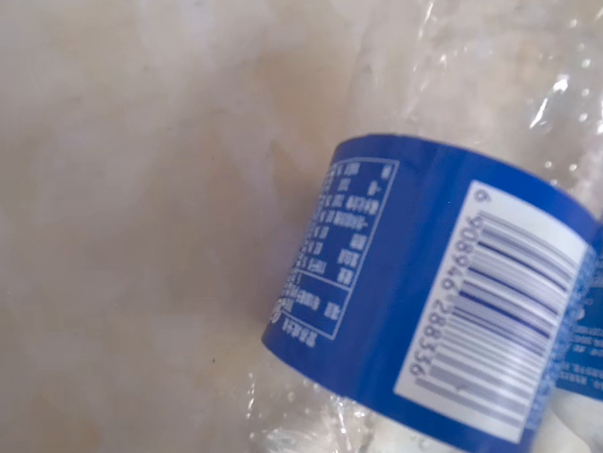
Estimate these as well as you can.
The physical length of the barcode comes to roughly 3 cm.
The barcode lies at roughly 7 cm from the camera.
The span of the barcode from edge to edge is 2 cm.
